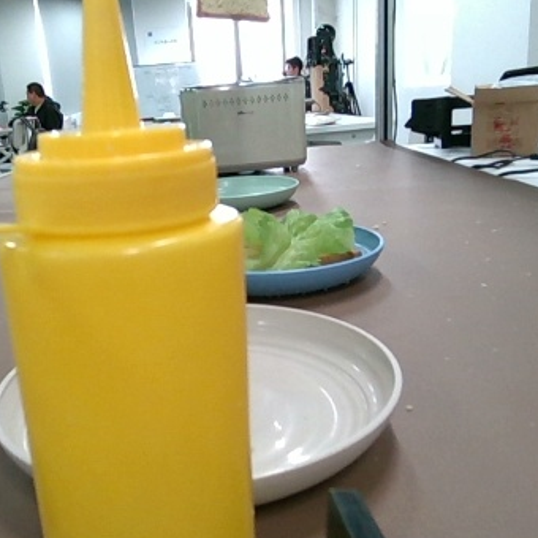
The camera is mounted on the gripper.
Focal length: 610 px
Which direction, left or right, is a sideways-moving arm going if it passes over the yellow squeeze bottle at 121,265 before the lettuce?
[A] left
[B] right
B
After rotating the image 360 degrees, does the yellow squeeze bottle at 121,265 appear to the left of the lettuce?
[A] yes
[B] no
A
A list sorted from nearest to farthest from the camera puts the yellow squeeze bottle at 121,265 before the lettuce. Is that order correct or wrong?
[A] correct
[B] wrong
A
